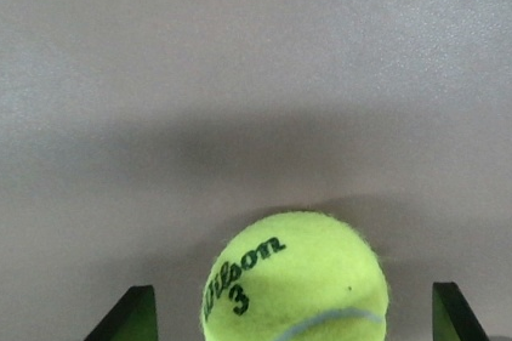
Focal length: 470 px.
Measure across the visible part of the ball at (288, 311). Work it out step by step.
Actual size ≈ 6.6 cm
Edges: (202, 311), (386, 311)
Size in the image = 386 - 202 = 184 px
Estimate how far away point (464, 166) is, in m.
0.20
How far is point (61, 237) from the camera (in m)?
0.21
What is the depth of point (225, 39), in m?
0.20
